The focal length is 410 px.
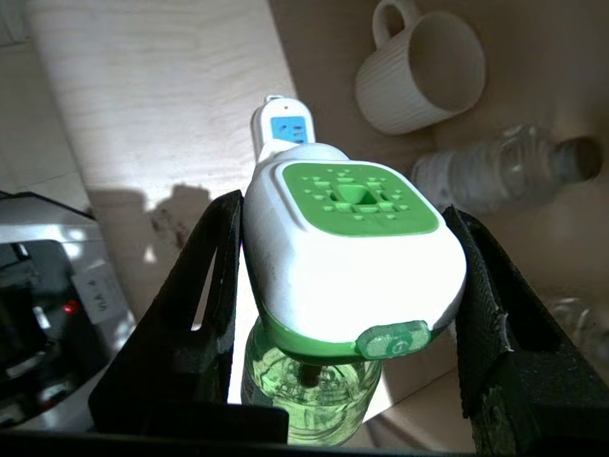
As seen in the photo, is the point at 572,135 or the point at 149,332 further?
the point at 572,135

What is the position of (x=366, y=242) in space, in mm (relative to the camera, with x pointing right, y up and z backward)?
(13, -3, -87)

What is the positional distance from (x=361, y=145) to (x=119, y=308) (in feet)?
2.076

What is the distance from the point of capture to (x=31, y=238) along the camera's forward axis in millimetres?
788

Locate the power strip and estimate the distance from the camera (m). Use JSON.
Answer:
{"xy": [281, 129], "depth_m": 0.379}

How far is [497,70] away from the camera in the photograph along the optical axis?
0.386 metres

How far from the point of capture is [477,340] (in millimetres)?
90

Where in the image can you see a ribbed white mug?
(417, 76)

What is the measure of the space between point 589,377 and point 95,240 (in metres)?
0.884

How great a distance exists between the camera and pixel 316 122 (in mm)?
426

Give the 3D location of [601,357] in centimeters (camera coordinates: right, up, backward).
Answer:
(23.6, -10.3, -31.7)

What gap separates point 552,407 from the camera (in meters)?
0.066

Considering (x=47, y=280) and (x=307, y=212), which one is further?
(x=47, y=280)

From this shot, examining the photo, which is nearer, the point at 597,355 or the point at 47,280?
the point at 597,355

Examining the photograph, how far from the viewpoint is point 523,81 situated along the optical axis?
1.194ft

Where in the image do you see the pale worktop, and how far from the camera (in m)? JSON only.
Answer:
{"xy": [157, 95], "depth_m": 0.366}

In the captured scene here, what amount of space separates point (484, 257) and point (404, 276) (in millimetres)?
28

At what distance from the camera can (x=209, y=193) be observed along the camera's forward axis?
382 mm

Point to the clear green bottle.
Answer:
[310,386]

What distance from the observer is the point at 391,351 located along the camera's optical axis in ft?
0.285

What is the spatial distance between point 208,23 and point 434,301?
0.378 m
